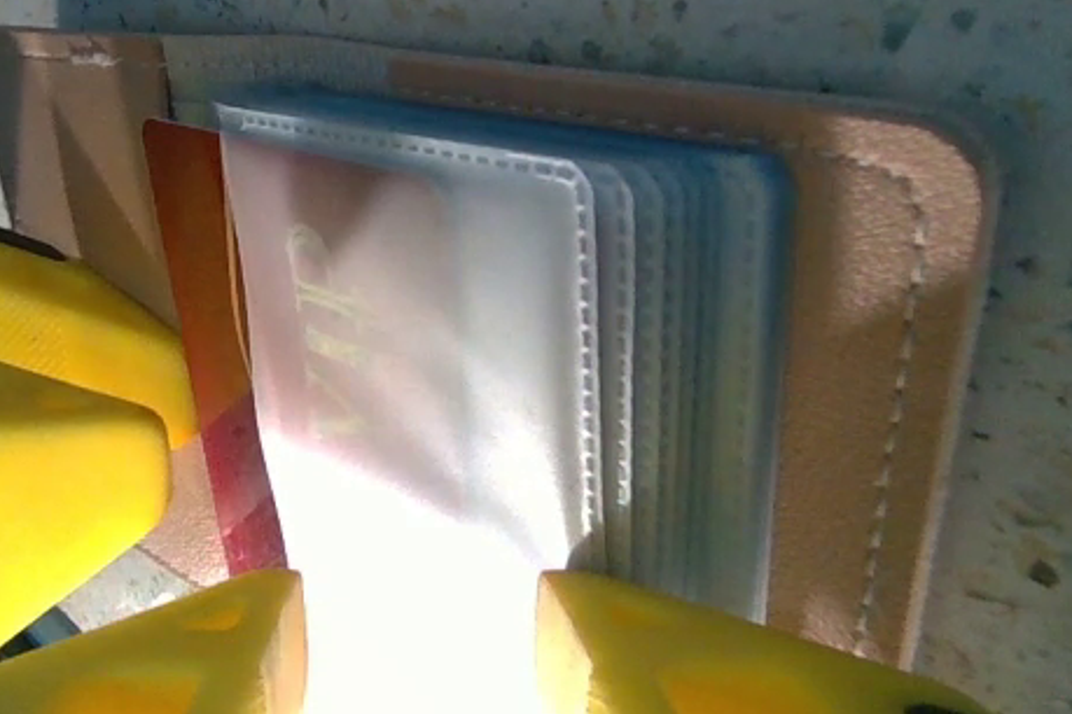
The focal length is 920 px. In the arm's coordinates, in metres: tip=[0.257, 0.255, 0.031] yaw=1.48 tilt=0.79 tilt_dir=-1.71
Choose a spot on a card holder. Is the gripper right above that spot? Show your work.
Card holder: pixel (874, 337)
Where the gripper would land: (480, 571)
Gap right in the picture ≈ 0.031 m
Gap up in the picture ≈ 0.036 m
Picture right, in the arm's axes = (cos(yaw), sin(yaw)) = (cos(1.48), sin(1.48)) = (0.091, 0.996)
Picture up, in the arm's axes = (-sin(yaw), cos(yaw)) = (-0.996, 0.091)
Move = gap right × picture right + gap up × picture up = 0.031 × (0.091, 0.996) + 0.036 × (-0.996, 0.091) = (-0.033, 0.034) m
Target = tip + move = (0.257, 0.255) + (-0.033, 0.034) = (0.224, 0.289) m
Distance to move = √((-0.033)² + 0.034²) = 0.047 m
Lined up (within 0.02 m)? 0.047 ≥ 0.02, so no
